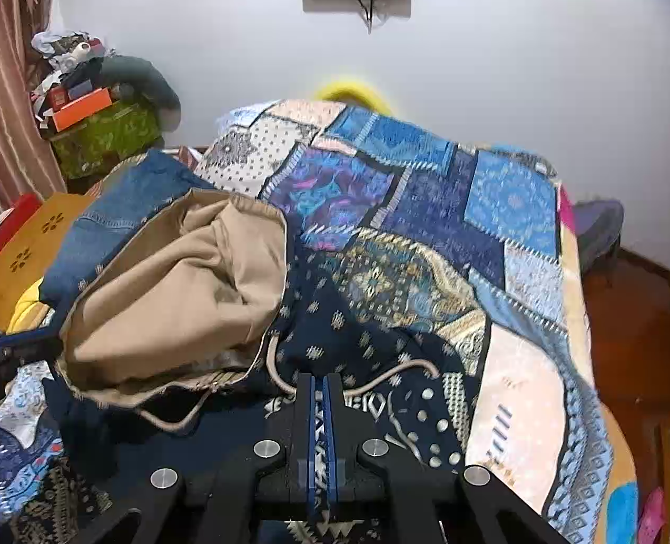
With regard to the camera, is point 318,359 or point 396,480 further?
point 318,359

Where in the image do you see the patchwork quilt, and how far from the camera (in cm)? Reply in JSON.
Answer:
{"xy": [427, 193], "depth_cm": 54.1}

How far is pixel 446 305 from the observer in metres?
0.301

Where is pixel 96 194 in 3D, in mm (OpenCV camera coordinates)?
(-807, -293, 876)

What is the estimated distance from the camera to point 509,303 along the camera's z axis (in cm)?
38.6

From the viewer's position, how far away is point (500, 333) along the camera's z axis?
27.4 cm

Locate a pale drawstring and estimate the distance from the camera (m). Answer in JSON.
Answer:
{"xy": [391, 372], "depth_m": 0.263}

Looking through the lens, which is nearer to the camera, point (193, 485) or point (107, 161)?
point (193, 485)

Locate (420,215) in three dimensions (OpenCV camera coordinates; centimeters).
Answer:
(13.7, -9.3, 51.0)

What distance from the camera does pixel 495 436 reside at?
20.8cm

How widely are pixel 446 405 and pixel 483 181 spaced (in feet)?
1.569

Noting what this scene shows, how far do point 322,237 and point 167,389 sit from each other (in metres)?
0.249

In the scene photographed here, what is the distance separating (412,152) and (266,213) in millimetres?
387

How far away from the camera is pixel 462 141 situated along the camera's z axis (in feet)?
4.127

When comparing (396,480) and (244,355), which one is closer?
(396,480)

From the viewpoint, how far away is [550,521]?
6.08 inches

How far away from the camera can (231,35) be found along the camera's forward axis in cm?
110.2

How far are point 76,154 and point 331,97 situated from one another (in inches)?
48.69

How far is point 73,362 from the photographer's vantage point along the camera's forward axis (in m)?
0.178
